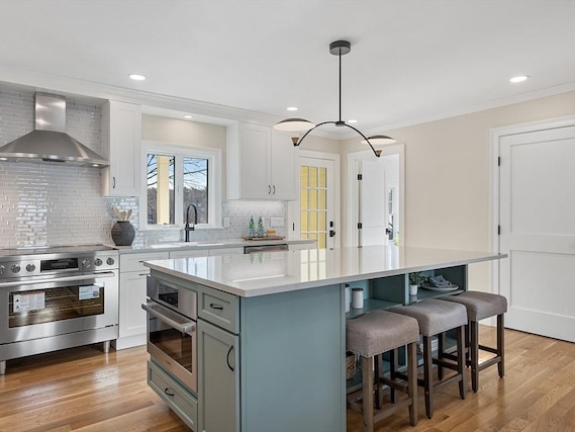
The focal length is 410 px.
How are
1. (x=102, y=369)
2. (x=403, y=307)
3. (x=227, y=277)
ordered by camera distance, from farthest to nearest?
(x=102, y=369) > (x=403, y=307) > (x=227, y=277)

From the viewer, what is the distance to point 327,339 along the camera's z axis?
2074mm

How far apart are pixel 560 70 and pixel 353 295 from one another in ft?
9.17

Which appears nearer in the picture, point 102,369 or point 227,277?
point 227,277

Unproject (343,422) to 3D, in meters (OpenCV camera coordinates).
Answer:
(0.29, 1.09, 2.14)

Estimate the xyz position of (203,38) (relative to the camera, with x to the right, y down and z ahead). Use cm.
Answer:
(-60, -126, 291)

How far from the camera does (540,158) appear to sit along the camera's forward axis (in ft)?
13.4

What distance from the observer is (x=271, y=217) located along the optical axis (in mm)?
5658

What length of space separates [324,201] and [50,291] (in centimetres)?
394

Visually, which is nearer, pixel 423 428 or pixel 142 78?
pixel 423 428

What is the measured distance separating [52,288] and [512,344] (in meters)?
4.15

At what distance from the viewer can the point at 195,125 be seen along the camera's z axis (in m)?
4.96

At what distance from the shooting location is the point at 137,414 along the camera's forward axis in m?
2.51

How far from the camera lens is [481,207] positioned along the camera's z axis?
180 inches

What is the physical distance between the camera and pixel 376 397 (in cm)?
251

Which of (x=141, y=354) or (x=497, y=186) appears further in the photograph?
(x=497, y=186)

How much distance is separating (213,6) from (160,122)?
2467 mm

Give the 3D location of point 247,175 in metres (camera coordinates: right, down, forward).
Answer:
(-0.50, -0.50, 5.03)

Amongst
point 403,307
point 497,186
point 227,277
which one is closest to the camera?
point 227,277

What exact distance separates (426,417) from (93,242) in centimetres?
342

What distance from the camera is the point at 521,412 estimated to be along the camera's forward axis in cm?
250

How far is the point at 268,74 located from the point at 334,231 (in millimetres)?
3189

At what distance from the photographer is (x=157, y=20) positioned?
2.65 metres
